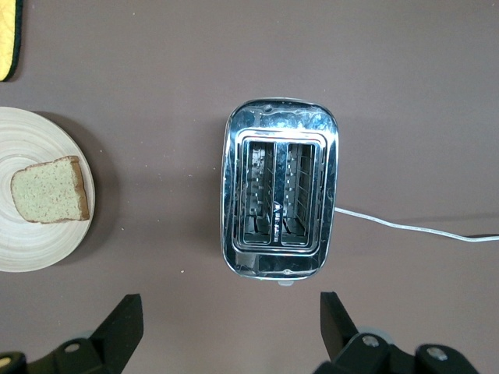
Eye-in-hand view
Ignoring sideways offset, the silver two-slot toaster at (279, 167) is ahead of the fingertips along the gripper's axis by 0.25m.
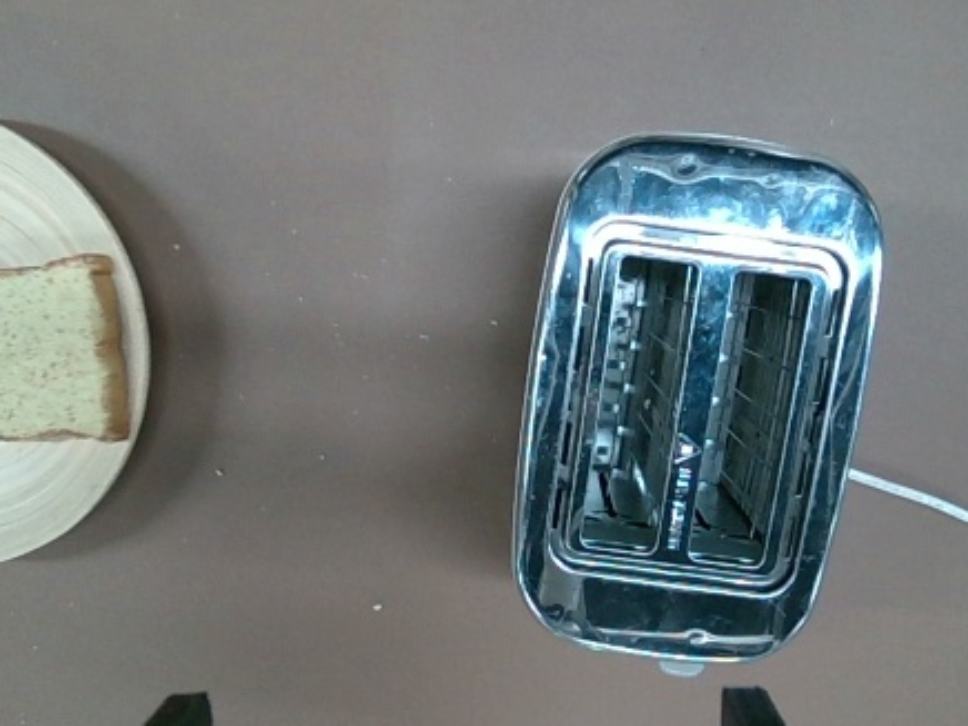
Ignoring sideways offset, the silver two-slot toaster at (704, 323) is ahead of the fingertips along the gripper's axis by 0.24m.
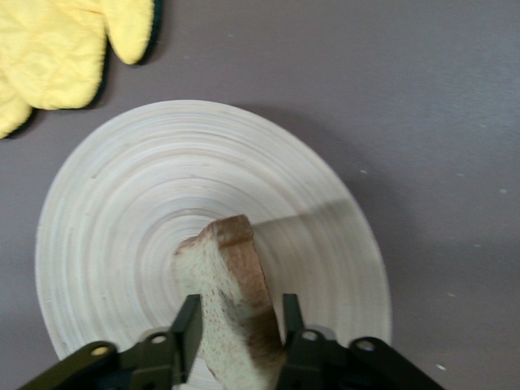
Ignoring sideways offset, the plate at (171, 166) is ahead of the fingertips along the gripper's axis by 0.10m.
